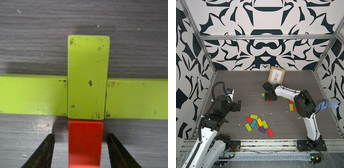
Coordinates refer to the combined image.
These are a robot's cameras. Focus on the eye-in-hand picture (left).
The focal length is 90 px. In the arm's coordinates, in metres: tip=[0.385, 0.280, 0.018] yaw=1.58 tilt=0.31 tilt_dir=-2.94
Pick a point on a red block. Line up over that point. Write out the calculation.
Red block: at (85, 142)
Where the gripper would land: (83, 138)
Gap right in the picture ≈ 0.003 m
Gap up in the picture ≈ 0.009 m (as if seen from straight overhead; perspective puts the point's pixel below the landing spot)
Picture right, in the arm's axes = (cos(yaw), sin(yaw)) = (cos(1.58), sin(1.58)) = (-0.009, 1.000)
Picture up, in the arm's axes = (-sin(yaw), cos(yaw)) = (-1.000, -0.009)
Move = gap right × picture right + gap up × picture up = 0.003 × (-0.009, 1.000) + 0.009 × (-1.000, -0.009) = (-0.009, 0.003) m
Goal = tip + move = (0.385, 0.280) + (-0.009, 0.003) = (0.376, 0.283) m
Distance to move = √((-0.009)² + 0.003²) = 0.009 m
Lined up already (within 0.02 m)? 0.009 < 0.02, so yes
